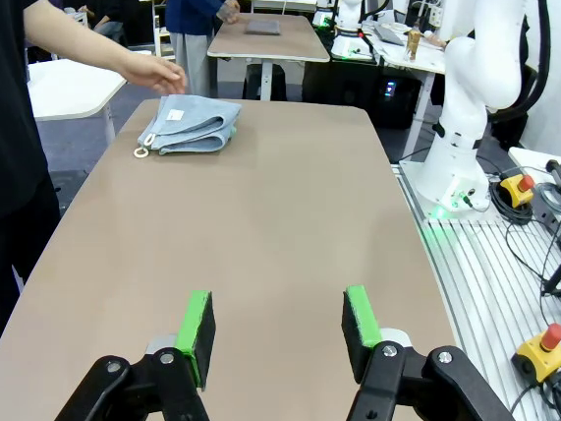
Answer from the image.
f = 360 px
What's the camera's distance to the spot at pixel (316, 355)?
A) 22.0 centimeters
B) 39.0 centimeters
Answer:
B) 39.0 centimeters
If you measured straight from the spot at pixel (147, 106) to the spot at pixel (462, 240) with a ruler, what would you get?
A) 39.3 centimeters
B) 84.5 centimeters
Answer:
B) 84.5 centimeters
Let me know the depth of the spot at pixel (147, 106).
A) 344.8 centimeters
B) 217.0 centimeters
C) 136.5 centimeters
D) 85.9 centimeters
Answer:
D) 85.9 centimeters
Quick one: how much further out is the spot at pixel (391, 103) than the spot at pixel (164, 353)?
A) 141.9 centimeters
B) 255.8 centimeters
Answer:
B) 255.8 centimeters
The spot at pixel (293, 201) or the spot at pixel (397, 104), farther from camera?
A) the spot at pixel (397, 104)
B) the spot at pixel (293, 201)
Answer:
A) the spot at pixel (397, 104)
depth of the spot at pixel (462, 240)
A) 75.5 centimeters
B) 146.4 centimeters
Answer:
A) 75.5 centimeters
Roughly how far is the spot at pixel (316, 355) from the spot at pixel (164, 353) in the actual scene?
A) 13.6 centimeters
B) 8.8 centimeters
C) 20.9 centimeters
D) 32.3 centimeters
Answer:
D) 32.3 centimeters
